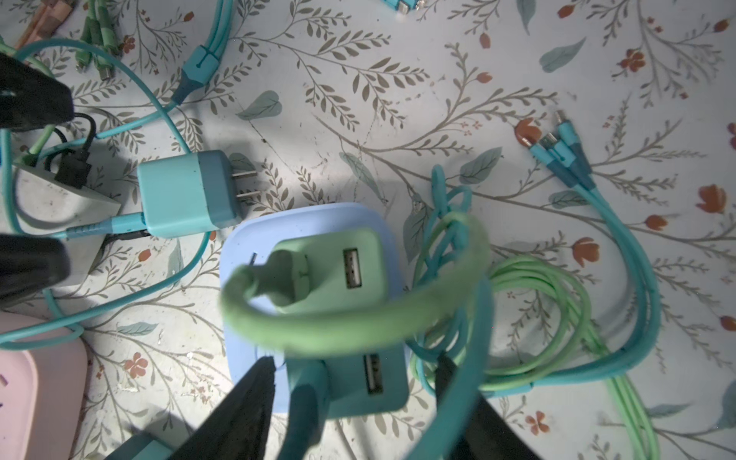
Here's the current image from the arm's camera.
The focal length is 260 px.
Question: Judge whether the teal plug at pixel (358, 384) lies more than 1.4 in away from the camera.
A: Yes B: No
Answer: A

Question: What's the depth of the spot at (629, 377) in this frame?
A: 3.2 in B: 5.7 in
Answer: B

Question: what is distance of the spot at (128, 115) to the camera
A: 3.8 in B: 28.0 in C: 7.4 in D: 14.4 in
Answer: C

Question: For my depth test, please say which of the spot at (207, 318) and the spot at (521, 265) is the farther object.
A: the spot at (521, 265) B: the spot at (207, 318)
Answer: B

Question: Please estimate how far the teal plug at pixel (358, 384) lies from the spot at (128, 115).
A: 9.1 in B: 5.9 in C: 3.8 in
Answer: A

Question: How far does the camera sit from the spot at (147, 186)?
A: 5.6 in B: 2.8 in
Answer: A

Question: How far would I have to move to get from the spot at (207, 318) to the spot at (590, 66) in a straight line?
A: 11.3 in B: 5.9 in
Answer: A

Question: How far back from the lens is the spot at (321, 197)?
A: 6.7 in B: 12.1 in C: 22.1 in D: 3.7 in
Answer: A

